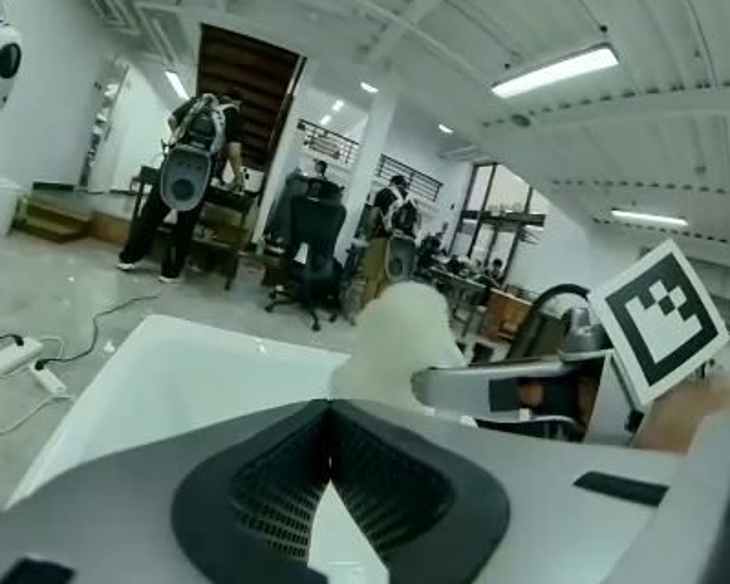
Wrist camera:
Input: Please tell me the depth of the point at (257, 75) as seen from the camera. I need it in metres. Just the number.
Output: 2.70
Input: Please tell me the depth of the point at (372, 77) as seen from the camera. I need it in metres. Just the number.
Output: 2.57
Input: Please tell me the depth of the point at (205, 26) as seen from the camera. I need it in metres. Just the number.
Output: 1.90
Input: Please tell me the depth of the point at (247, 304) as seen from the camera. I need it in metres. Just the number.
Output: 2.07
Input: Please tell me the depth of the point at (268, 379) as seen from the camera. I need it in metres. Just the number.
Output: 0.41
